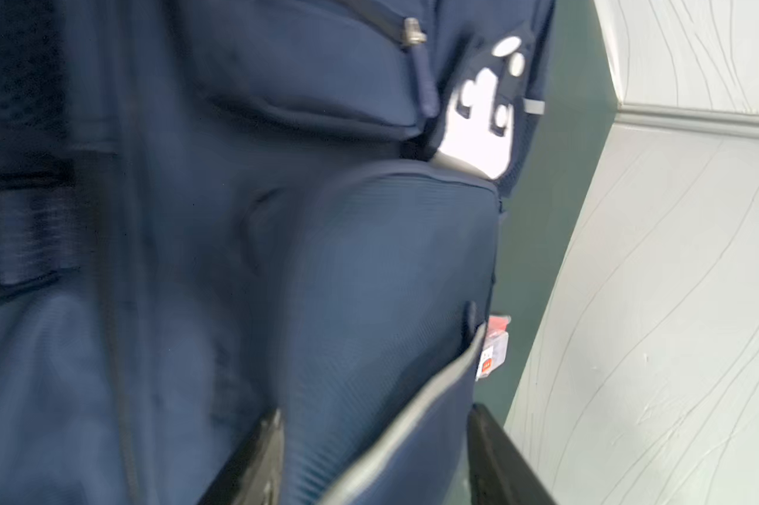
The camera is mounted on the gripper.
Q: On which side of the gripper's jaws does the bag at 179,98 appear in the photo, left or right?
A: left
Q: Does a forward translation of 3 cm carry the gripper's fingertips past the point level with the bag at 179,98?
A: no
